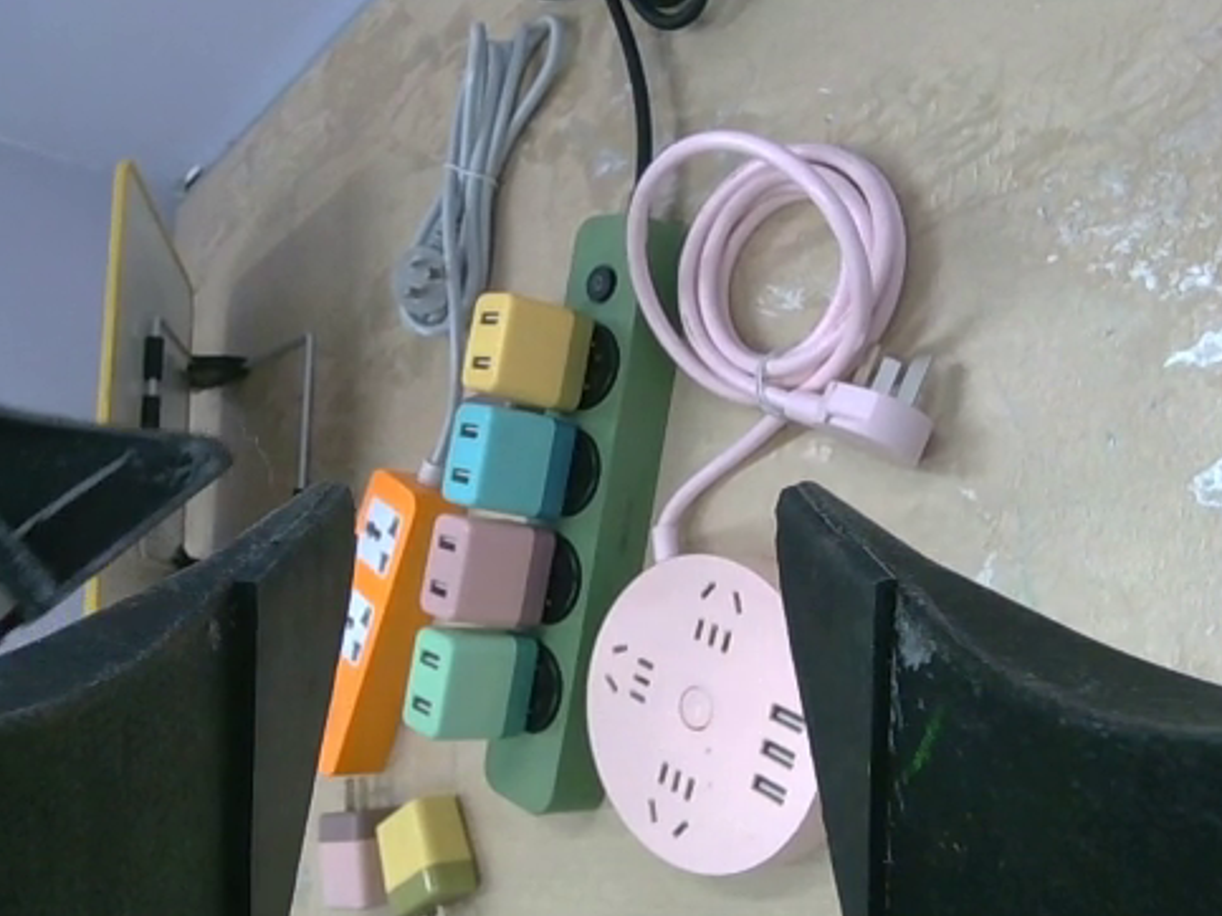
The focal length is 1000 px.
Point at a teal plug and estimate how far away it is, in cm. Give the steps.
Location: (509, 464)
Edge pixels: (451, 450), (568, 472)
Apparent size = sqrt((568 - 451)**2 + (472 - 450)**2) = 119 px
Actual size ~ 4.8 cm
Distance = focal length * actual size / apparent size = 1000 * 4.8 / 119 = 40.3 cm
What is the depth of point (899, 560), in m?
0.110
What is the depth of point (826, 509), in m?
0.130
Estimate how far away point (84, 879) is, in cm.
6.8
